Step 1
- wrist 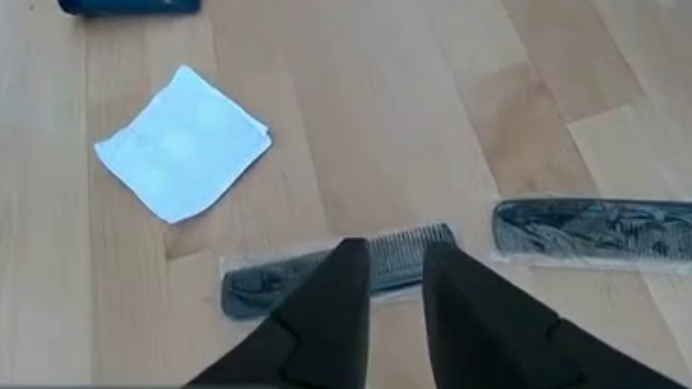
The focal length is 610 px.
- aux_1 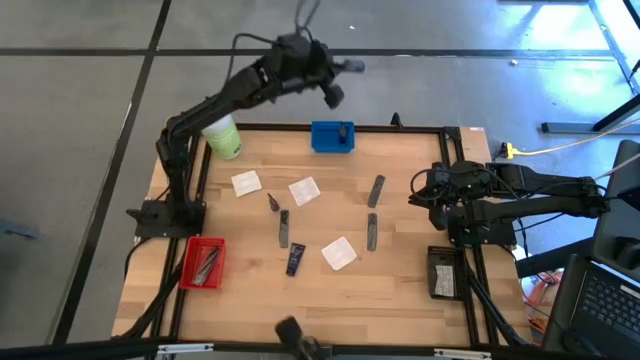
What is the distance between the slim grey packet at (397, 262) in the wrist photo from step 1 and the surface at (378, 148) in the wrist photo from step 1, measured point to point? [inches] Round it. 3 inches
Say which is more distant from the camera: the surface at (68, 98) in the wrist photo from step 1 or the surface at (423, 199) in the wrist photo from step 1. the surface at (68, 98) in the wrist photo from step 1
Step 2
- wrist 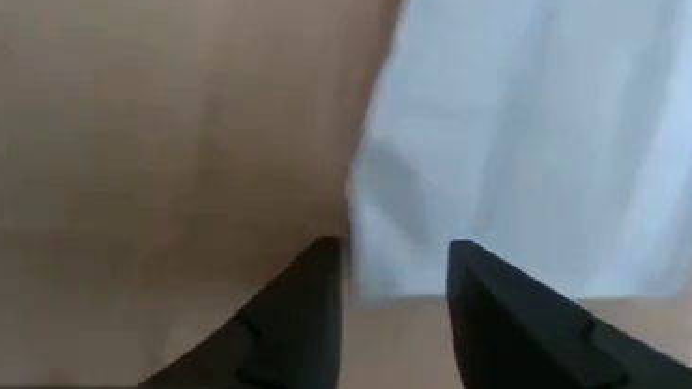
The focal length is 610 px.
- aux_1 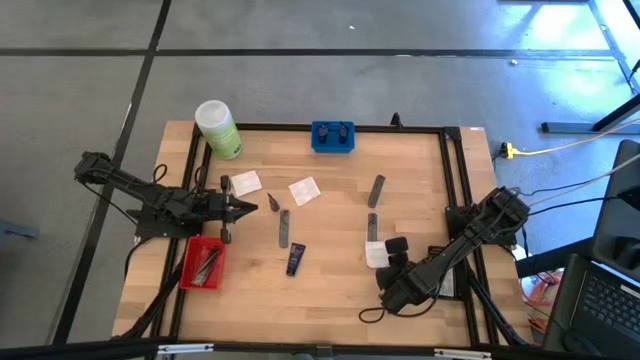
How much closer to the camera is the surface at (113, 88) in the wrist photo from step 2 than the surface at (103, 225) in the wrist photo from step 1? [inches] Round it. 11 inches
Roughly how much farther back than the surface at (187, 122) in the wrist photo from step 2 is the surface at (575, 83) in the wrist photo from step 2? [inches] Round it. 1 inch
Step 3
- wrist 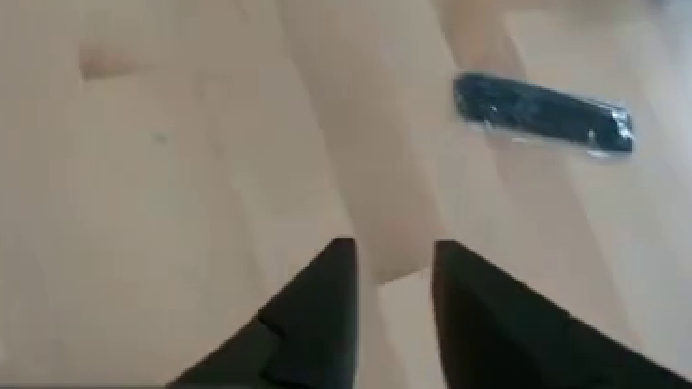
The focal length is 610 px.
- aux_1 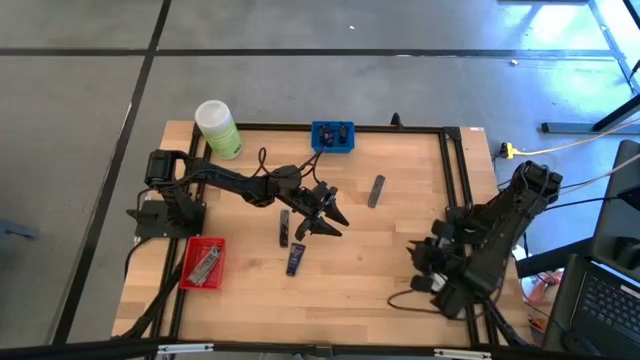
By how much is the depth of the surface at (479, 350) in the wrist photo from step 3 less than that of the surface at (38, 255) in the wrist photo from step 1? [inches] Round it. 11 inches
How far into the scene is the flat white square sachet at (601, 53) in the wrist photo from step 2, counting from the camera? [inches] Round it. 5 inches
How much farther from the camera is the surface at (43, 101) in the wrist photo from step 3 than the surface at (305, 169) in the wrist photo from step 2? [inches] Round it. 5 inches
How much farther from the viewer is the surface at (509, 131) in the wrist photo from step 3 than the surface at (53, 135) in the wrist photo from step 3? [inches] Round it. 4 inches
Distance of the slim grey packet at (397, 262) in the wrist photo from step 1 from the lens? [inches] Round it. 13 inches
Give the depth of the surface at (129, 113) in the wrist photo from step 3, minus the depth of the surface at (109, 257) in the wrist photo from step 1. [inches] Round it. -4 inches
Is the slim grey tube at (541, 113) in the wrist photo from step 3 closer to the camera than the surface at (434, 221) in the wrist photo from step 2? no
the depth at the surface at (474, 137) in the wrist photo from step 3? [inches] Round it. 12 inches
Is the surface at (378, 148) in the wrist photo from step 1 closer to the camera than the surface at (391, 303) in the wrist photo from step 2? no
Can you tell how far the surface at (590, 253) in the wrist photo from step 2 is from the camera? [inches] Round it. 5 inches
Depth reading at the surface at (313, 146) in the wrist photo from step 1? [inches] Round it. 14 inches
